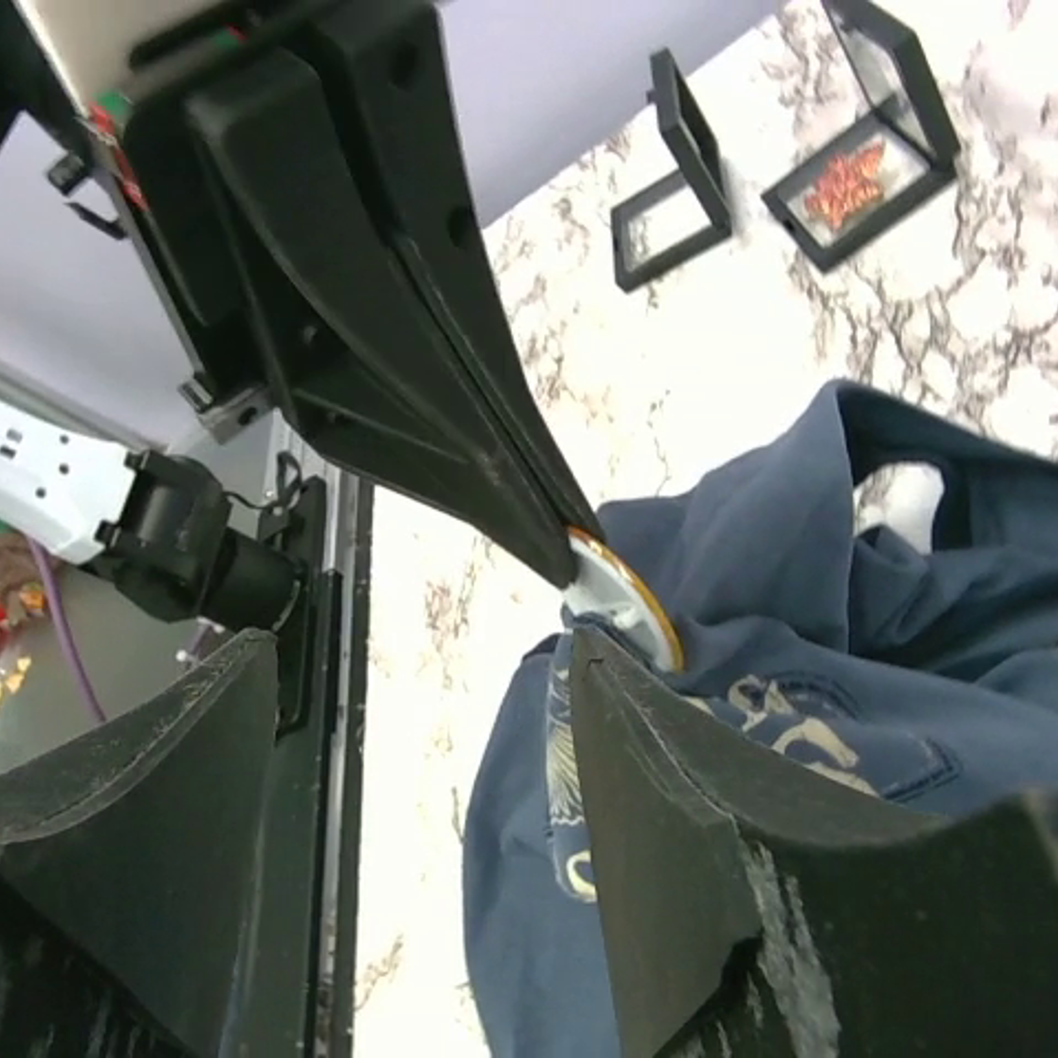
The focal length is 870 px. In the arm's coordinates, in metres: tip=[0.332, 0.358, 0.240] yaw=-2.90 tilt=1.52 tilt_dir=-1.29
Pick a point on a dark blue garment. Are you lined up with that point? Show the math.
Dark blue garment: pixel (907, 673)
Where the gripper would land if lowered straight down: (859, 895)
Offset right in the picture ≈ 0.050 m
Offset up in the picture ≈ 0.033 m
Picture right, in the arm's axes = (cos(yaw), sin(yaw)) = (cos(-2.90), sin(-2.90)) = (-0.971, -0.239)
Picture up, in the arm's axes = (-sin(yaw), cos(yaw)) = (0.239, -0.971)
Move = offset right × picture right + offset up × picture up = 0.050 × (-0.971, -0.239) + 0.033 × (0.239, -0.971) = (-0.041, -0.044) m
Target = tip + move = (0.332, 0.358) + (-0.041, -0.044) = (0.291, 0.314) m
Distance to move = √((-0.041)² + (-0.044)²) = 0.060 m
Lined up (within 0.02 m)? 0.060 ≥ 0.02, so no
